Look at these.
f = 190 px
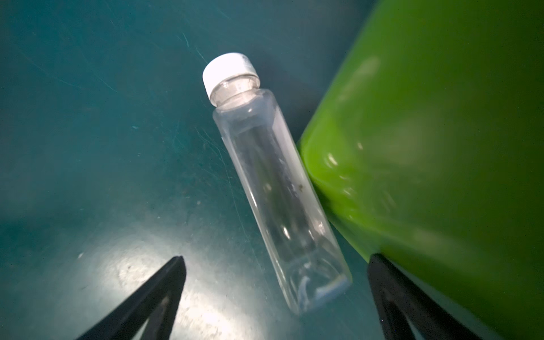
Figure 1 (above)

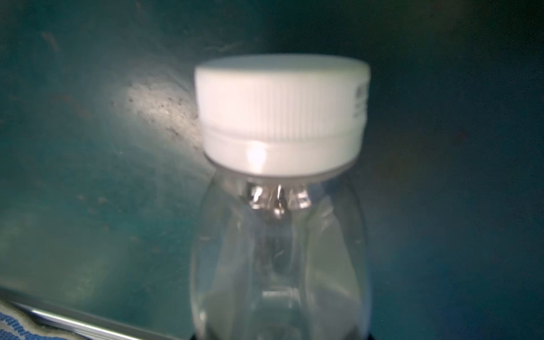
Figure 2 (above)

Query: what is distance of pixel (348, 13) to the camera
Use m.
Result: 0.069 meters.
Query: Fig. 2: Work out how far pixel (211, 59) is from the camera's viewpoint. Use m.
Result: 0.076 meters.
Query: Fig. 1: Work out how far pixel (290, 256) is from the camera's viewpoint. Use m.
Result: 0.113 meters.
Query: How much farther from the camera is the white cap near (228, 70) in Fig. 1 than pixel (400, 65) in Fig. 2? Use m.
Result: 0.055 meters.
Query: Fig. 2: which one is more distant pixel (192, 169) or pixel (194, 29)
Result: Pixel (192, 169).
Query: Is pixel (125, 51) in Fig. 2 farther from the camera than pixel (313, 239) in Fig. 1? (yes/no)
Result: No.
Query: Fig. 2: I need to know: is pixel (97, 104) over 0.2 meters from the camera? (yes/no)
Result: No.
